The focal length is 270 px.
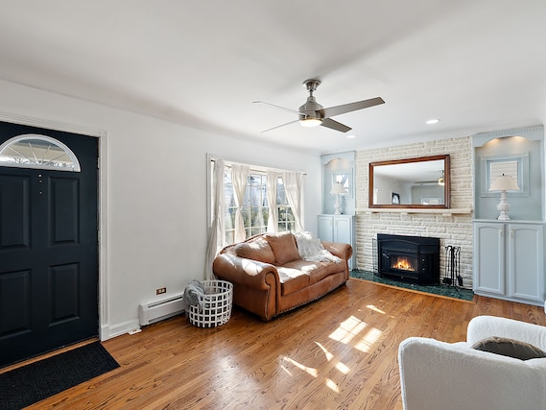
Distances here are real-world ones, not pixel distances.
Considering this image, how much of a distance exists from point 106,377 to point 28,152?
205 centimetres

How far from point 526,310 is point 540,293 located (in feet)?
1.10

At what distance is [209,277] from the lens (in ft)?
11.9

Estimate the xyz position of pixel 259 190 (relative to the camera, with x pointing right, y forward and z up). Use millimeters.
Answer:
(-244, 4685, 249)

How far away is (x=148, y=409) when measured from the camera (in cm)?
178

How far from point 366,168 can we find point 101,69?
14.9 feet

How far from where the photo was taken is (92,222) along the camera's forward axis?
2.66 m

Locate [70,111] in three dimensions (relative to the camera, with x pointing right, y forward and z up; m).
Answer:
(-1.95, 2.49, 0.90)

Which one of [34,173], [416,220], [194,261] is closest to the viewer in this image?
[34,173]

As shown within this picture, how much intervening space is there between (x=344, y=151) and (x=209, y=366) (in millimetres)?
4565

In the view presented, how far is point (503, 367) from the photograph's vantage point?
1121 millimetres

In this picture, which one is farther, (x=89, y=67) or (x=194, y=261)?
(x=194, y=261)

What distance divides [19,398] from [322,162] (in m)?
5.52

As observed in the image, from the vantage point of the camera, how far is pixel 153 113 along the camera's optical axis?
3.02 m

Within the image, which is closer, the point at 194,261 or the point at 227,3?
the point at 227,3

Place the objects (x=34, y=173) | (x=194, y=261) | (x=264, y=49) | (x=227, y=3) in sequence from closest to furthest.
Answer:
(x=227, y=3)
(x=264, y=49)
(x=34, y=173)
(x=194, y=261)

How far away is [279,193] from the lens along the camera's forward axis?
5.06 meters

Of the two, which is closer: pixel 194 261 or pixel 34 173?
pixel 34 173

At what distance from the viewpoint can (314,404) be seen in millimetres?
1870

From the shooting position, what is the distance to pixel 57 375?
2080 millimetres

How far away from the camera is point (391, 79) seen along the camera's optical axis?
2.39m

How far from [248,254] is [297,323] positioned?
1059 millimetres

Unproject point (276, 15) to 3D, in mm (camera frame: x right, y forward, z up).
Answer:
(19, 1557, 1095)
